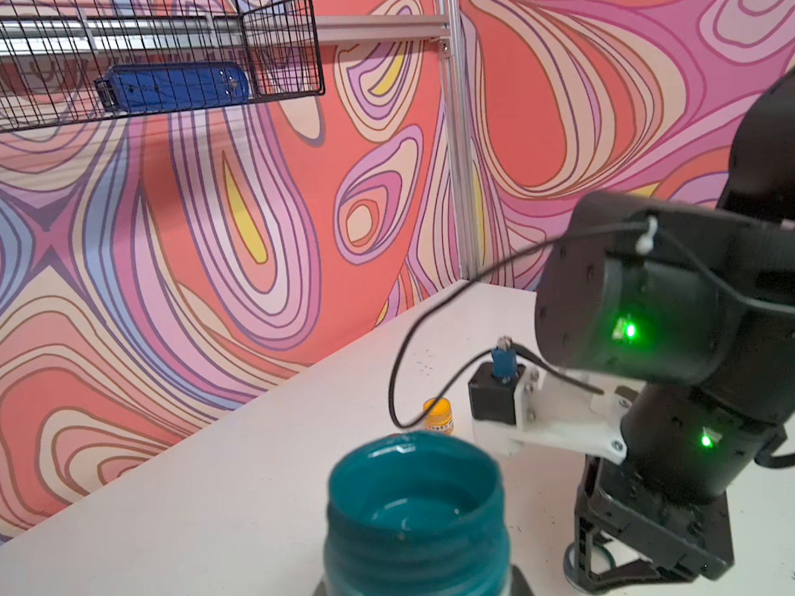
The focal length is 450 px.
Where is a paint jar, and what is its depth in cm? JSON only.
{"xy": [444, 490], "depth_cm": 8.8}
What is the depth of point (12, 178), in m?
0.461
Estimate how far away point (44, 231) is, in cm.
48.6
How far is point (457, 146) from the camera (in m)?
0.899
